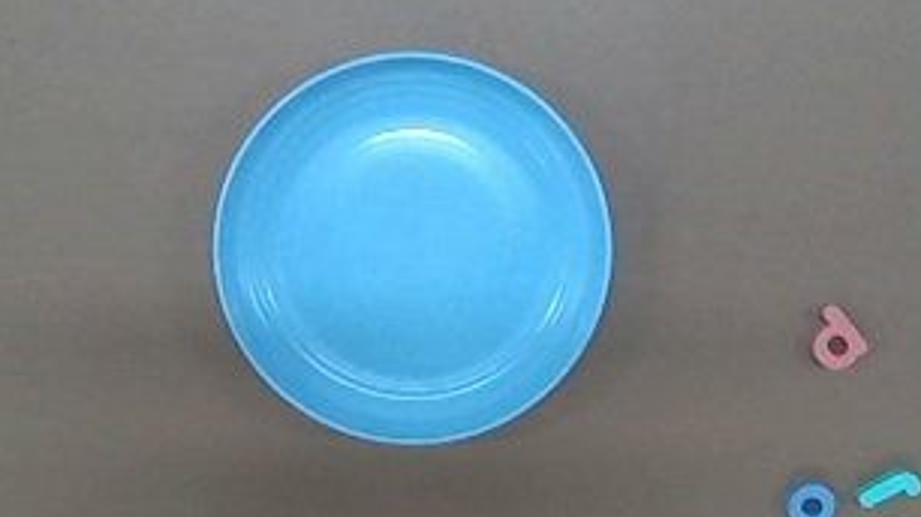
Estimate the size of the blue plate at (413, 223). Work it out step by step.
Real size ≈ 19.8 cm
Opposite edges: (215, 249), (612, 249)
Size in the image = 612 − 215 = 397 px
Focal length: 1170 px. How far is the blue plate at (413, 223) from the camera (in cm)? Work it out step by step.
Distance = focal length × real size ÷ size in the image = 1170 × 19.8 ÷ 397 = 58.4 cm
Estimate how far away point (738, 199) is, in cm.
60.2
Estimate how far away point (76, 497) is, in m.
0.63
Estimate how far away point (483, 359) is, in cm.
60.7
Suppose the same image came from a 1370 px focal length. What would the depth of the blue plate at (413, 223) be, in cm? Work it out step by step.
Distance = focal length × real size ÷ size in the image = 1370 × 19.8 ÷ 397 = 68.3 cm
